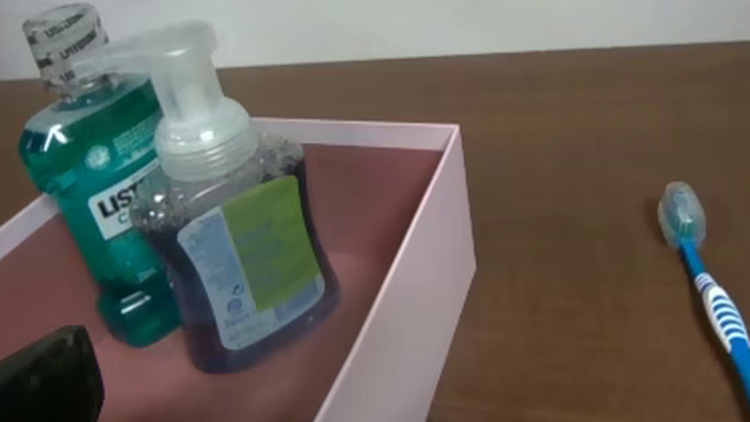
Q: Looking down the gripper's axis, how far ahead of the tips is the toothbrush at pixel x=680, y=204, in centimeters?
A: 23.6 cm
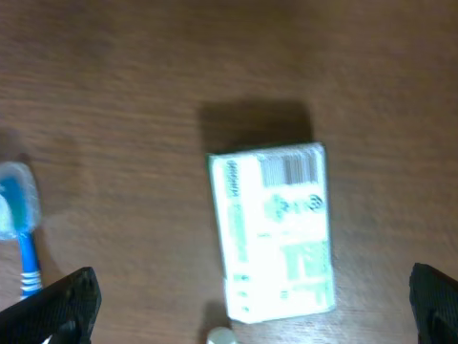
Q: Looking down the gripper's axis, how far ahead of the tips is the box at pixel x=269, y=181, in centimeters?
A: 5.7 cm
